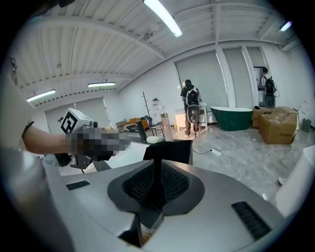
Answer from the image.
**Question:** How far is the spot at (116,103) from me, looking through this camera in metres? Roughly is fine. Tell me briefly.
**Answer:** About 4.7 metres.

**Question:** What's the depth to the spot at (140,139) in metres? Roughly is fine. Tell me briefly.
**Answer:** Somewhere near 0.7 metres.

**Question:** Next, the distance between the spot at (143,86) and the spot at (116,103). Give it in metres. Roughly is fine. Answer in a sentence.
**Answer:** It's about 2.5 metres.

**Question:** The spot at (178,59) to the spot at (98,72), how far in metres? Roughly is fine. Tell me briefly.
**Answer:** Looks like 3.2 metres.

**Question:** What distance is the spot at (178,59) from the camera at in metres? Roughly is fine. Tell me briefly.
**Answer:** Around 2.3 metres.

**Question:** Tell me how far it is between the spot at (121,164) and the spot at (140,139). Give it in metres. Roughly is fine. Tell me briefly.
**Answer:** Around 0.3 metres, point to point.

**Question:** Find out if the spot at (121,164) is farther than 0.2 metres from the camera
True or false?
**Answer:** true

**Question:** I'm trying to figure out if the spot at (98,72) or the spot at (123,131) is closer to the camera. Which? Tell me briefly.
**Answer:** The spot at (98,72), I think.

